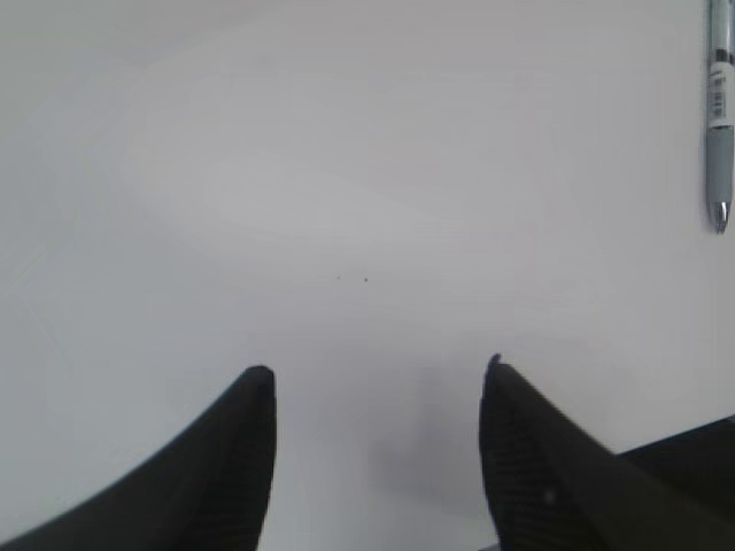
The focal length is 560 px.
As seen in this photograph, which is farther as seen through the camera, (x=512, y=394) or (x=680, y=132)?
(x=680, y=132)

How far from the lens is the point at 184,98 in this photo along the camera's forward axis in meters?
0.309

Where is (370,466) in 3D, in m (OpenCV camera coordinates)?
(0.001, 0.113, 0.306)

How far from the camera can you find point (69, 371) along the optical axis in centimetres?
30.8

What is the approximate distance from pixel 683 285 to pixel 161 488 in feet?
1.008

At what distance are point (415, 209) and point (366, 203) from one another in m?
0.027

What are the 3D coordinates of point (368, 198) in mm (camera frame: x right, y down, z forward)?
(0, -32, 308)

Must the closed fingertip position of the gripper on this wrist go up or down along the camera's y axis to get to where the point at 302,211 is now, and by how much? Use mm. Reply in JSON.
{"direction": "up", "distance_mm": 56}

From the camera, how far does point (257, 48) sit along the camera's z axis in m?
0.309

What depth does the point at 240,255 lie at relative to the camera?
308 mm

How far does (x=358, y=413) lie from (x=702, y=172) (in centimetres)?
22.7

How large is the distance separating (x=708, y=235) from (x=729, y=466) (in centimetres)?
12.5

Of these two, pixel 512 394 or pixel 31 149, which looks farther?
pixel 31 149

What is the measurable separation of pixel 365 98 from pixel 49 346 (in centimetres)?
21.7

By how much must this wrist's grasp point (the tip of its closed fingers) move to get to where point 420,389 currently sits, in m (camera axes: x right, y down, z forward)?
(0.027, 0.041, 0.187)

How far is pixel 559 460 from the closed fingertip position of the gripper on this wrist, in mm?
46

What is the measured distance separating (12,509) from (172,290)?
5.74 inches

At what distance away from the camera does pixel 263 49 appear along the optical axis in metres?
0.309

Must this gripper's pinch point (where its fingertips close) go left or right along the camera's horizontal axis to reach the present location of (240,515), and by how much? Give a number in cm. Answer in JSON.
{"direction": "left", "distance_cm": 2.3}

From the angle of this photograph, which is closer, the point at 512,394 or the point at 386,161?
the point at 512,394

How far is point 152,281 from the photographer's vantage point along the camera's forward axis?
0.308m

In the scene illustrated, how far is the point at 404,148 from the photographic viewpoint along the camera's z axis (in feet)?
1.012

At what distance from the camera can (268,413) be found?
11.0cm

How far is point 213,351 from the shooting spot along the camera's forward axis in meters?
0.308

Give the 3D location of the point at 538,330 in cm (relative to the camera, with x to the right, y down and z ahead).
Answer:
(9.3, 4.0, 30.8)
